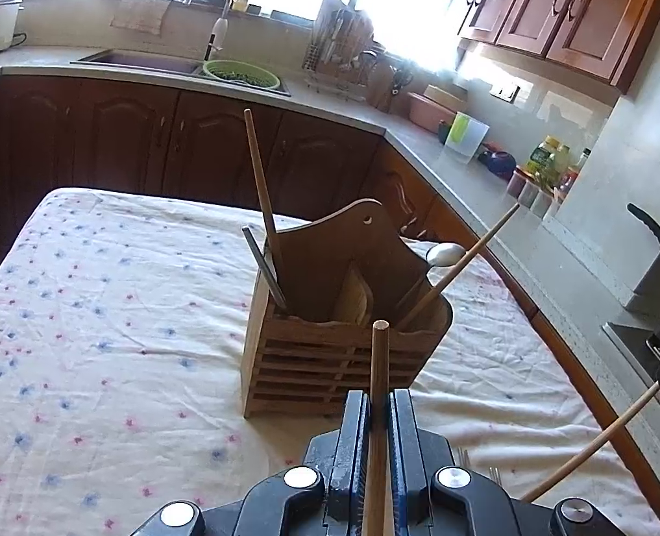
Depth to the slatted wooden utensil holder at (328, 357), please. [m]
The slatted wooden utensil holder at (328, 357) sits about 0.299 m away.
what is distance of the spoon at (445, 255) to the camera
[m]
0.343 m or so.
Which one is closer to the lens, the dish rack at (341, 49) or the upright wooden chopstick at (378, 354), in this image?
The upright wooden chopstick, it seems.
Quick one: how much further out is point (505, 372) than point (411, 477)? [m]
Point (505, 372) sits 0.415 m further back.
Tell me which of point (106, 50) and the flowered tablecloth at (101, 361) is more distant from the lens.
The farther one is point (106, 50).
Please report the distance between the lens and point (233, 44). [m]
It's 1.510 m away.
Measure the straight-line distance from the upright wooden chopstick at (378, 354) to the spoon at (445, 255). [m]
0.233 m
